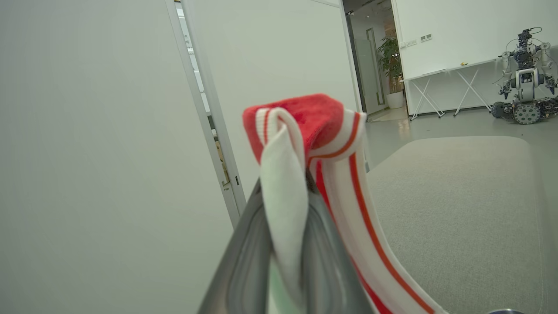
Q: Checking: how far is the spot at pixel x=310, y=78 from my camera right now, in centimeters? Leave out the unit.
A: 111.0
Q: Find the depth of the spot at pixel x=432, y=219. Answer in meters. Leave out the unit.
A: 0.507
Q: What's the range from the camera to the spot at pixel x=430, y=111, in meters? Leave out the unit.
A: 3.637
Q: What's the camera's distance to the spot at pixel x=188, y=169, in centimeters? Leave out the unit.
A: 70.2
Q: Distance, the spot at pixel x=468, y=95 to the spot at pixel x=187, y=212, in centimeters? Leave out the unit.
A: 418.3
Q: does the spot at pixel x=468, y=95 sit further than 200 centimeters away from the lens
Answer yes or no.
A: Yes
